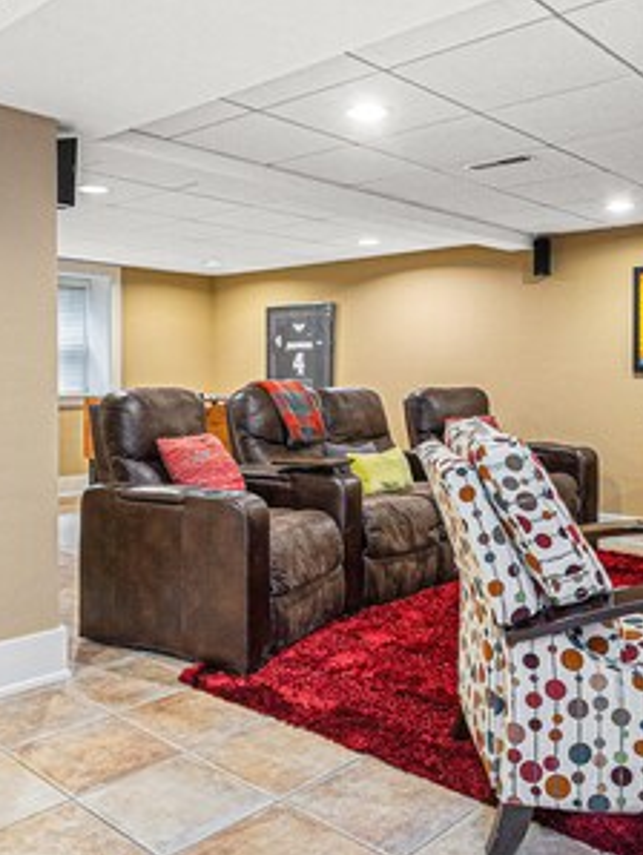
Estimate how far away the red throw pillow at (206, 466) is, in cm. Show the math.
Edge pixels: (162, 463), (238, 463)
Real span ≈ 34.2 cm
Span in pixels = 238 − 162 = 76 px
Focal length ≈ 870 px
Depth = focal length × real span / span in pixels = 870 × 34.2 / 76 = 391.5 cm
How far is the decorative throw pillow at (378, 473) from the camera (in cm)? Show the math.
Edge pixels: (350, 470), (411, 470)
Real span ≈ 33.9 cm
Span in pixels = 411 − 350 = 61 px
Depth = focal length × real span / span in pixels = 870 × 33.9 / 61 = 483.5 cm
